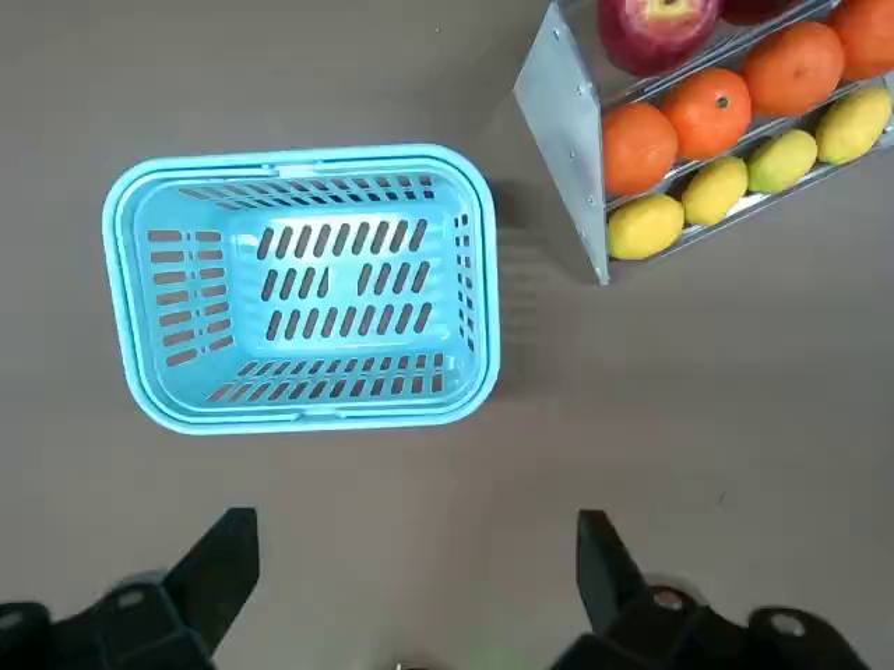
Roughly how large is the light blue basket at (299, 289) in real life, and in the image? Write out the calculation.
Real span ≈ 31.8 cm
Edge pixels: (113, 299), (496, 281)
Apparent span = √((496 - 113)² + (299 - 281)²) = 383 px
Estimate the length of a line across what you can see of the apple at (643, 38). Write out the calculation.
Real span ≈ 6.8 cm
Edge pixels: (601, 38), (708, 38)
Apparent span = 708 - 601 = 107 px
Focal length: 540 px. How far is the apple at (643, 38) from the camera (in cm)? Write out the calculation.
Distance from the camera = focal length · real span / apparent span = 540 · 6.8 / 107 = 34.3 cm
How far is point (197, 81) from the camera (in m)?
0.587
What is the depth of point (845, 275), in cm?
62.0
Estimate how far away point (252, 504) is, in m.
0.672
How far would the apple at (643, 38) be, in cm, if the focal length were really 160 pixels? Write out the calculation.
Distance from the camera = focal length · real span / apparent span = 160 · 6.8 / 107 = 10.2 cm
